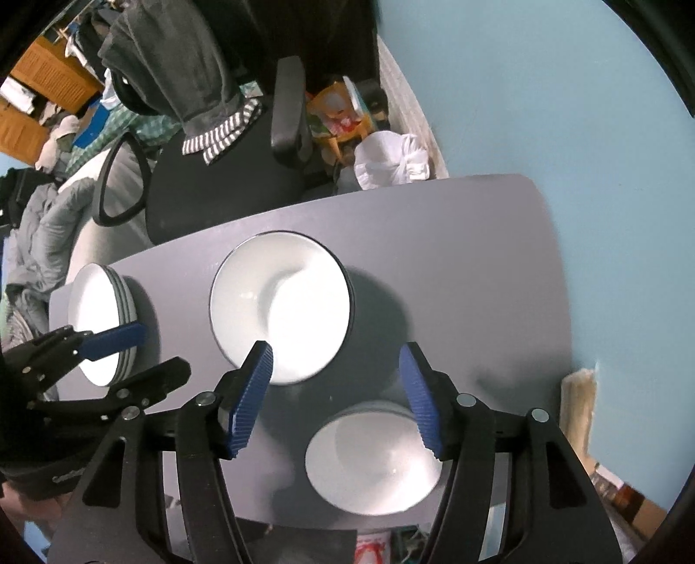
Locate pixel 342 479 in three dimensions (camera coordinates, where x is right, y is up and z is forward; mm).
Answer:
(4, -165, 177)

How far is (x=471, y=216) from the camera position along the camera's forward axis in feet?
0.756

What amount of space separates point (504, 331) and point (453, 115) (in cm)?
38.6

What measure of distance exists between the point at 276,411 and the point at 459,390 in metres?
0.179

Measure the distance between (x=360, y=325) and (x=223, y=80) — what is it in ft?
2.084

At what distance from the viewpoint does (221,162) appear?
0.543m

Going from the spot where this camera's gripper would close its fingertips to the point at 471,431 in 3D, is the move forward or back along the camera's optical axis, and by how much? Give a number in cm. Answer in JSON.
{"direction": "back", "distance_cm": 6.7}

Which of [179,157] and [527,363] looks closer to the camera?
[527,363]

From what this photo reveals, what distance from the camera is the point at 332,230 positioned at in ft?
0.828

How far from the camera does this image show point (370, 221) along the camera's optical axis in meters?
0.247

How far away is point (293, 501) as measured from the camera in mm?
221

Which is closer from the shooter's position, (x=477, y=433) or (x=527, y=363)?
(x=477, y=433)

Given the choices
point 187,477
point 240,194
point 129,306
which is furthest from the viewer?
point 240,194

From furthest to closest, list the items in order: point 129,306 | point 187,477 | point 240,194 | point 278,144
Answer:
1. point 240,194
2. point 278,144
3. point 129,306
4. point 187,477

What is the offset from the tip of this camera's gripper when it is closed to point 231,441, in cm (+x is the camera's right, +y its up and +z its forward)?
(-3.3, -1.2, -6.4)

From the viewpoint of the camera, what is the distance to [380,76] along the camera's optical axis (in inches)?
30.58

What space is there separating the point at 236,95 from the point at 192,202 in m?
0.290

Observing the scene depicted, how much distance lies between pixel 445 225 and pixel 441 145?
0.376 m

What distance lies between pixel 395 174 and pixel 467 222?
407 millimetres

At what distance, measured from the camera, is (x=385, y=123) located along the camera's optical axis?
35.60 inches

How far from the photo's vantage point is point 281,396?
240mm

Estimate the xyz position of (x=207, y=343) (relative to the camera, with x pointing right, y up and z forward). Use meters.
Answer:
(-0.142, -0.069, 0.261)

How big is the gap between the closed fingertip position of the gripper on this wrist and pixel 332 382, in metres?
0.120

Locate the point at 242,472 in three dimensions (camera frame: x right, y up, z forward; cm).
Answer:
(-11.0, -22.1, 23.5)

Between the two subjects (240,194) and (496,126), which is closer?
(496,126)

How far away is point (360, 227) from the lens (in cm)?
24.8

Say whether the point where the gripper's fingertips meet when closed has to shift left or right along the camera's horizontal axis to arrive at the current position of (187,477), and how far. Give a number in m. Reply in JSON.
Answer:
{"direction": "left", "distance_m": 0.039}
